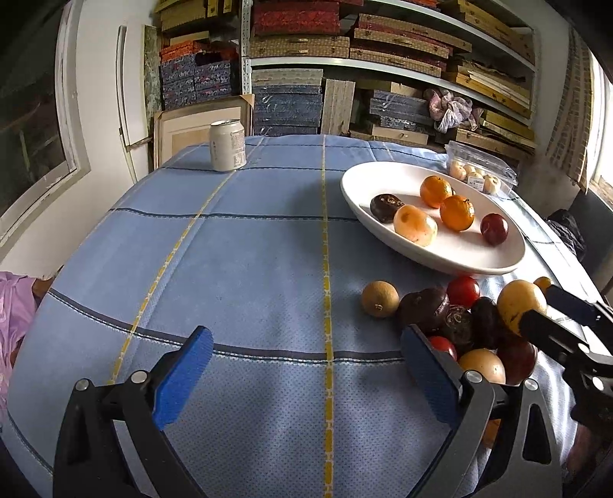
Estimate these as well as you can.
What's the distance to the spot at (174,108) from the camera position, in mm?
Around 1080 millimetres.

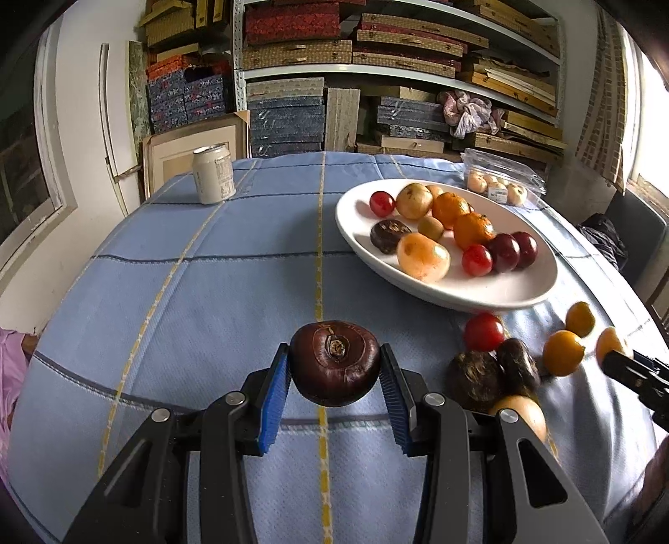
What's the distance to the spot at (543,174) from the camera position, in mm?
Around 1123 millimetres.

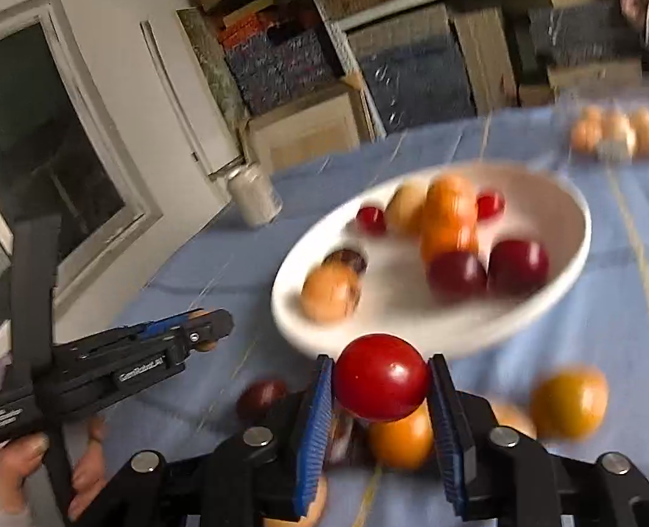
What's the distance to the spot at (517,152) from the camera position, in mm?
Around 412 millimetres.

